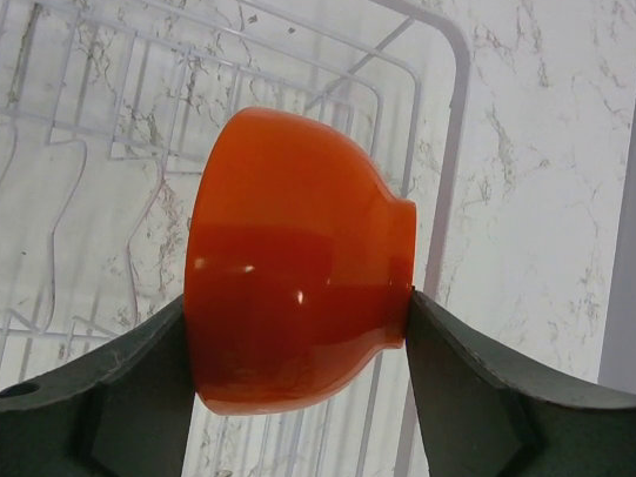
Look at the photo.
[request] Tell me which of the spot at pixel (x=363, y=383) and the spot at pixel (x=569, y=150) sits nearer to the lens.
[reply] the spot at pixel (x=363, y=383)
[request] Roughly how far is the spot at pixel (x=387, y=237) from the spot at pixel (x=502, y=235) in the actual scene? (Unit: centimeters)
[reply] approximately 29 cm
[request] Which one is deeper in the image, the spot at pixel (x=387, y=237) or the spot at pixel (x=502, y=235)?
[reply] the spot at pixel (x=502, y=235)
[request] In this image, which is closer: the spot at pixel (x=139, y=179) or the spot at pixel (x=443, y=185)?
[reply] the spot at pixel (x=443, y=185)
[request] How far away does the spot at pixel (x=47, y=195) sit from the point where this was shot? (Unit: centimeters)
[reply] approximately 25 cm
